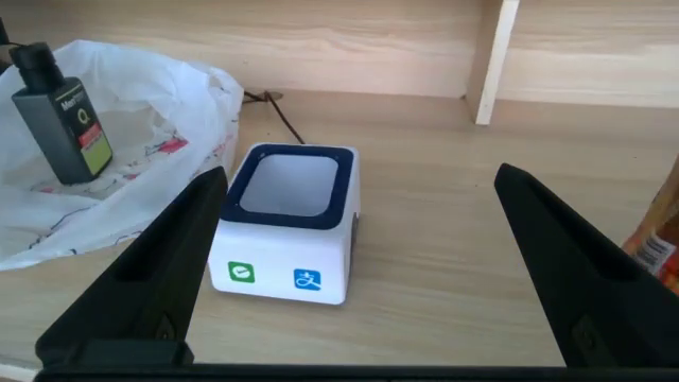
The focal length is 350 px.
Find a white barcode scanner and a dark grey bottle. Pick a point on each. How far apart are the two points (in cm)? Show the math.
White barcode scanner: at (286, 229), depth ~ 22.7 cm
Dark grey bottle: at (62, 121), depth ~ 35.3 cm
Difference in the image plane ~ 26.6 cm
Depth difference = 35.3 - 22.7 = 12.6 cm
Total distance = sqrt(difference in the image plane**2 + depth difference**2) = sqrt(26.6**2 + 12.6**2) = 29.4 cm
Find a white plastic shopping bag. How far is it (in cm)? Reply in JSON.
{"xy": [207, 96], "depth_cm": 44.6}
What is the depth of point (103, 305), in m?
0.069
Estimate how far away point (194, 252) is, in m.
0.093
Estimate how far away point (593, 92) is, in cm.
52.2
